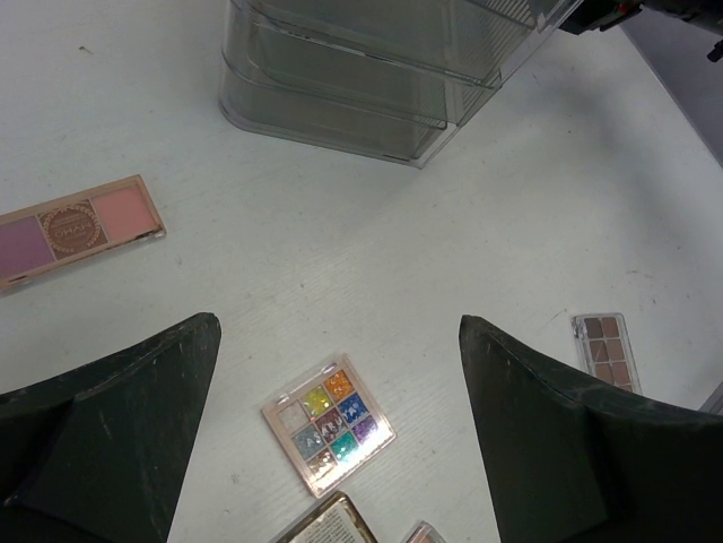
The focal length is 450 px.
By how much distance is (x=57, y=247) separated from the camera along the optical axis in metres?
0.284

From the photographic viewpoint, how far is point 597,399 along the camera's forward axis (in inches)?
3.01

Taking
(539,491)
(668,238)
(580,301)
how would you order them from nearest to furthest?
(539,491) → (580,301) → (668,238)

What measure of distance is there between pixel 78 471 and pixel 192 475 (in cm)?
22.7

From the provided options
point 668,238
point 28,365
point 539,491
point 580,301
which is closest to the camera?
point 539,491

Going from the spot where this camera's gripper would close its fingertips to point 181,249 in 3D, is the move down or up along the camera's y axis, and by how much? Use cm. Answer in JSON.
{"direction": "up", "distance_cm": 3.5}

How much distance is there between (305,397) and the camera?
1.017 ft

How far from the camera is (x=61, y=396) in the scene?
0.079 metres

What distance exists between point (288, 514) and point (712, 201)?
57.8 centimetres

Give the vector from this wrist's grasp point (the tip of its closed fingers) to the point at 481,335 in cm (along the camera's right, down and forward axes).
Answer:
(4.2, 0.0, -2.4)

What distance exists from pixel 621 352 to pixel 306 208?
0.318 meters

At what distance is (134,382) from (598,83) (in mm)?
592

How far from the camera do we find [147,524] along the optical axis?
0.336 ft

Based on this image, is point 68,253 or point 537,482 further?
point 68,253

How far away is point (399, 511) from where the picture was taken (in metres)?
0.311

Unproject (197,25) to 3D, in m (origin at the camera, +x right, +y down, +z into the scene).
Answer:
(-0.131, -0.210, 0.368)

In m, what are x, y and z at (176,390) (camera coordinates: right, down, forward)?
(-0.047, 0.031, 0.118)

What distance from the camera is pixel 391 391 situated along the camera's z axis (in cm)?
33.4

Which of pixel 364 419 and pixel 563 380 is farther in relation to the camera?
pixel 364 419

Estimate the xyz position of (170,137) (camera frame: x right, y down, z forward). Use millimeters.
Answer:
(-139, -105, 334)

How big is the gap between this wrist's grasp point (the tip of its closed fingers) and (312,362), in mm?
180

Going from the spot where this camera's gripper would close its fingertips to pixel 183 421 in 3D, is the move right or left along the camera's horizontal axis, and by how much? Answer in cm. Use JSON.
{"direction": "left", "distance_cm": 4.2}

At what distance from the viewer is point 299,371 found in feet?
1.040

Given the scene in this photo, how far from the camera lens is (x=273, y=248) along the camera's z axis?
33.6 centimetres

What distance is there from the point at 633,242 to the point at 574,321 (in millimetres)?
129

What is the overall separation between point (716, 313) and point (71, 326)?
0.600 metres

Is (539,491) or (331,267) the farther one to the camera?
(331,267)
